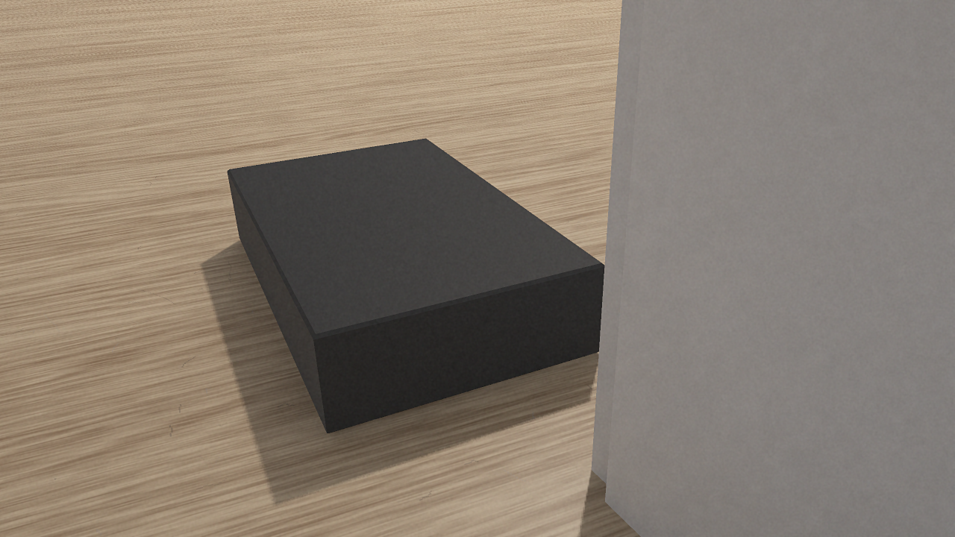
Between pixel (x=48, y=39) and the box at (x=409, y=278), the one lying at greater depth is pixel (x=48, y=39).
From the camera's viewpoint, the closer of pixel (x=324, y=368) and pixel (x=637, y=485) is pixel (x=637, y=485).
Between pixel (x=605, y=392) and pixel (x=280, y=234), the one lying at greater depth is pixel (x=280, y=234).
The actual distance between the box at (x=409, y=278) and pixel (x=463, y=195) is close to 5.6 centimeters.
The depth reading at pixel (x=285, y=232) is 20.7 centimeters.
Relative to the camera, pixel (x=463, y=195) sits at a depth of 22.9 centimeters.
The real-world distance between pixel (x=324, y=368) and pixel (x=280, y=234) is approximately 5.7 centimeters.
